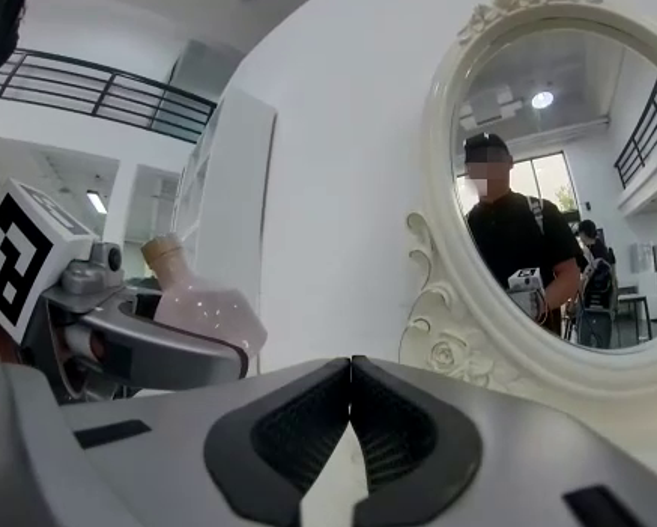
The surface at column 460, row 85 and the surface at column 381, row 176 are 246 mm apart.
Comparing the surface at column 460, row 85 and the surface at column 381, row 176, the smaller distance from the camera belongs to the surface at column 460, row 85.
The offset in depth of the surface at column 466, row 226 relative to the surface at column 516, row 350 is 71 mm.
